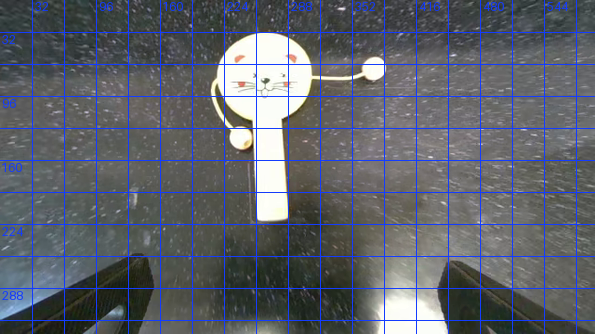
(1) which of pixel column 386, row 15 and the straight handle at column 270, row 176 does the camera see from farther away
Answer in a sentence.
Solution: Pixel column 386, row 15 is deeper.
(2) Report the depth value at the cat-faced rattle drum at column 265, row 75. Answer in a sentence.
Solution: I'd estimate 0.156 m.
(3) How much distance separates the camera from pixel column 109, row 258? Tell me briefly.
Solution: Somewhere near 0.152 m.
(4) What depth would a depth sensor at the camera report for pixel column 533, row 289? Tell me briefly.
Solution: About 0.149 m from the camera.
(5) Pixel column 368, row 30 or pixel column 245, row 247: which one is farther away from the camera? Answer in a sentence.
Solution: It would be pixel column 368, row 30.
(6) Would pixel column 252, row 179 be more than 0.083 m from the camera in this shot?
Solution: Yes
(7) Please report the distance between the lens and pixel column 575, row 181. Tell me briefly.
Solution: Somewhere near 0.159 m.
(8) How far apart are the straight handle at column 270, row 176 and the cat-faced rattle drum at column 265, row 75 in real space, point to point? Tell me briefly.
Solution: Somewhere around 0.053 m.
